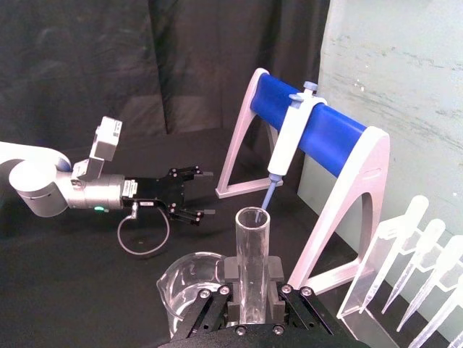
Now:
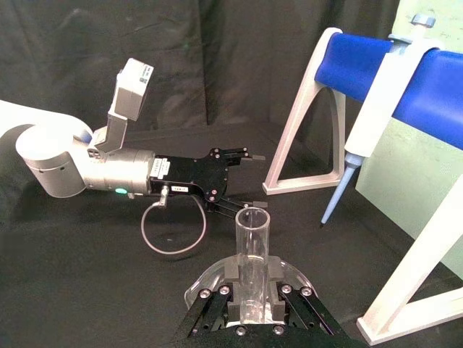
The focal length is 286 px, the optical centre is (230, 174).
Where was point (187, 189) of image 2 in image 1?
[152, 203]
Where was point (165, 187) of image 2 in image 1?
[135, 203]
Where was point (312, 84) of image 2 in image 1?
[248, 111]
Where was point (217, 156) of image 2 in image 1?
[175, 175]
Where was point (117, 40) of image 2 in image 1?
[78, 63]
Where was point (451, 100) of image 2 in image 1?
[328, 141]
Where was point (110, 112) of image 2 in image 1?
[91, 156]
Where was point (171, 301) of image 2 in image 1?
[145, 290]
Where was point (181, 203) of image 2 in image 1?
[147, 212]
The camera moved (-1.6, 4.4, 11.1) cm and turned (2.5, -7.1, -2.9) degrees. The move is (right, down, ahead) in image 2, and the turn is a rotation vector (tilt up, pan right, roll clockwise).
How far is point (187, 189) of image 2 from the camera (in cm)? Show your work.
In image 1: (152, 203)
Lens distortion: small
Without the rotation = (152, 203) rotated by (-2.5, 7.1, 2.9) degrees = (187, 212)
Disparity in y = 212 − 189 = 23 px
Pixels from centre = 212 − 174 = 38 px
Depth = (focal length × move down − pixels from centre × move ahead) ÷ disparity = (286 × 4.4 − 38 × 11.1) ÷ 23 = (1258.4 − 421.8) ÷ 23 = 836.6 ÷ 23 = 36.4 cm
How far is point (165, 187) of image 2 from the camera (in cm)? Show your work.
In image 1: (135, 203)
Lens distortion: small
Without the rotation = (135, 203) rotated by (-2.5, 7.1, 2.9) degrees = (171, 211)
Disparity in y = 211 − 187 = 24 px
Pixels from centre = 211 − 174 = 37 px
Depth = (focal length × move down − pixels from centre × move ahead) ÷ disparity = (286 × 4.4 − 37 × 11.1) ÷ 24 = (1258.4 − 410.7) ÷ 24 = 847.7 ÷ 24 = 35.3 cm
